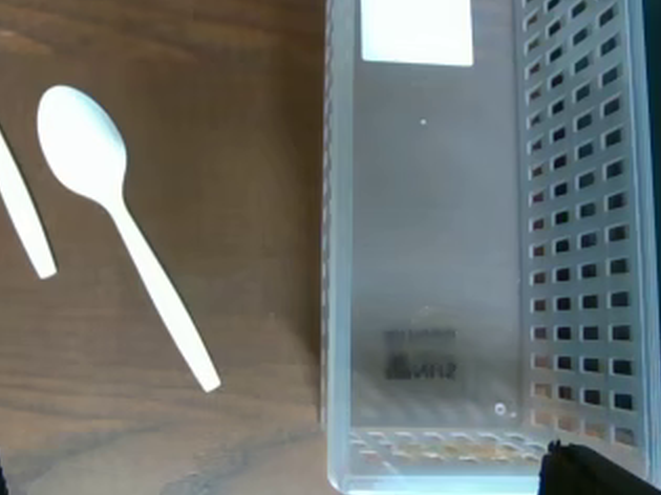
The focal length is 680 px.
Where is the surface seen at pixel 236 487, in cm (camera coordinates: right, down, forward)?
(-4.6, 11.4, 32.2)

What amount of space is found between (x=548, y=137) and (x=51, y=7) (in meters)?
0.258

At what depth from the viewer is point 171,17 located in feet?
1.131

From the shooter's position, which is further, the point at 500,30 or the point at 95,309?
the point at 500,30

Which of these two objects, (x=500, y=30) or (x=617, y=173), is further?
(x=500, y=30)

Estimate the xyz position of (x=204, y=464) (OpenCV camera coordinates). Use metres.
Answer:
(-0.061, 0.103, 0.321)

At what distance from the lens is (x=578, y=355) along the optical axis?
0.313 metres

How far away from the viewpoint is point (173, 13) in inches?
13.60

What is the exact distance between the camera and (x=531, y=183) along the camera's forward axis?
0.357 m

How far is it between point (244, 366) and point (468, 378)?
11.3 centimetres

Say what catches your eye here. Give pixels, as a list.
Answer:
- clear container [431, 177]

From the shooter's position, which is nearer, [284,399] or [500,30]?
[284,399]

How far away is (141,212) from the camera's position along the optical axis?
330mm

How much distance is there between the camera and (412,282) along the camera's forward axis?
1.152 feet

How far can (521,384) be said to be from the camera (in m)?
0.354

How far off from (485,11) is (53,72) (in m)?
0.231

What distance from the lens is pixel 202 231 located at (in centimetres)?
33.4

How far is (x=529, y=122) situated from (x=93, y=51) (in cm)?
22.7
